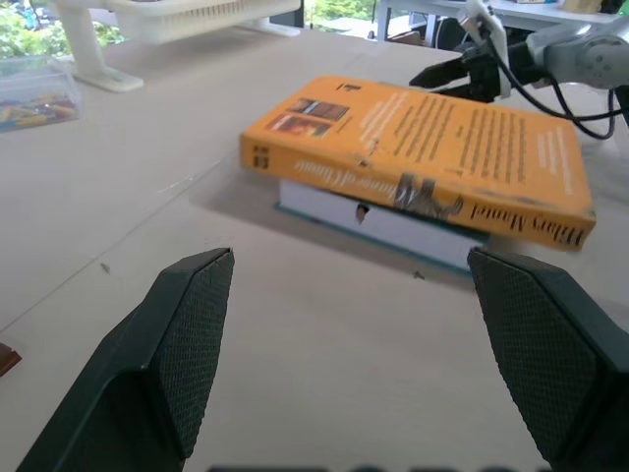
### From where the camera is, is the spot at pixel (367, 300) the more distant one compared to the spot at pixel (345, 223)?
No

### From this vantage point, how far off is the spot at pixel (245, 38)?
67.6 cm

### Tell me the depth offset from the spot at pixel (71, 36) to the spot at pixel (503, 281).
-40.4 cm

